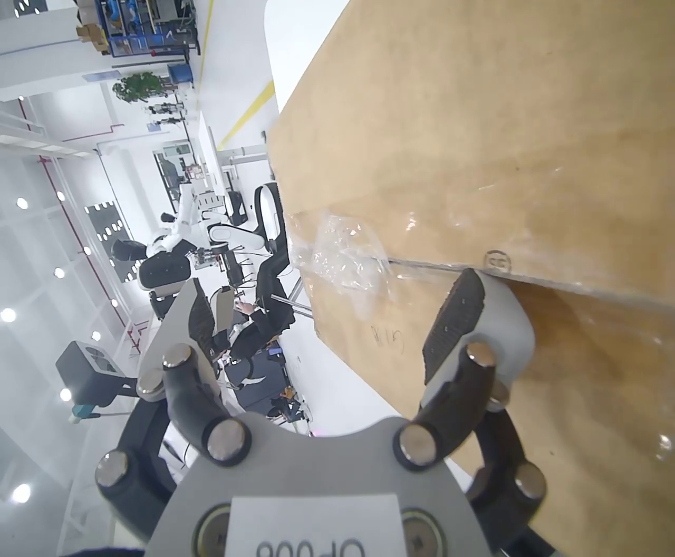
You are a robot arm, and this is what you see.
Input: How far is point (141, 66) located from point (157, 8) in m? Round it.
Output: about 1.6 m
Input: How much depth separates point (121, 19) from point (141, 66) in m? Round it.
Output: about 0.9 m
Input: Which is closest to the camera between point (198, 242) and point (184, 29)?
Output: point (198, 242)
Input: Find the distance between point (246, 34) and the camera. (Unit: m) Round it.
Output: about 2.1 m
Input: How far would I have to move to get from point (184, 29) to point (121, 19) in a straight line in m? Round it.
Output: about 1.2 m
